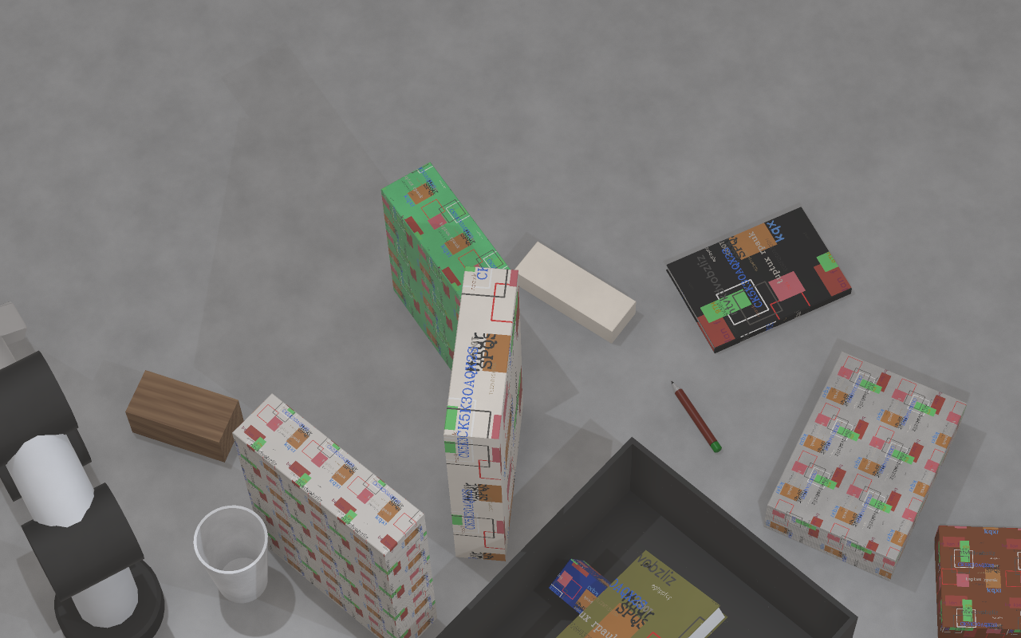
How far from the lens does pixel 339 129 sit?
9.652ft

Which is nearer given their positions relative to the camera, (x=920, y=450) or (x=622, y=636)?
(x=622, y=636)

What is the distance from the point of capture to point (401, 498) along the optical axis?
7.934ft

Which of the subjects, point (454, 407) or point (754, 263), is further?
point (754, 263)

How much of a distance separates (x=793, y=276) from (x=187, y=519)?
2.379ft

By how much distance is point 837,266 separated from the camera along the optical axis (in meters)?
2.827

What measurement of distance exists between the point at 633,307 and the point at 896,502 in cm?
37.3

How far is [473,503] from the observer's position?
2554mm

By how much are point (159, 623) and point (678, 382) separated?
623 mm

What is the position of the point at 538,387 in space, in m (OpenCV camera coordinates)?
(0.030, 0.075, 2.777)

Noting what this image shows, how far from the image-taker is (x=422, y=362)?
2795 mm

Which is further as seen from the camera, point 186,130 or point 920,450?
point 186,130

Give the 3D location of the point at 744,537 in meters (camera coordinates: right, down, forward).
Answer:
(0.239, 0.223, 2.567)

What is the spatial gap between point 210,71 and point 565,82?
0.423m

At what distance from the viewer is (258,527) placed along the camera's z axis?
8.544ft

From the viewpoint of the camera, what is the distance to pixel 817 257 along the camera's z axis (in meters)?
2.833

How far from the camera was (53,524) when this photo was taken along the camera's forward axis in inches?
96.96
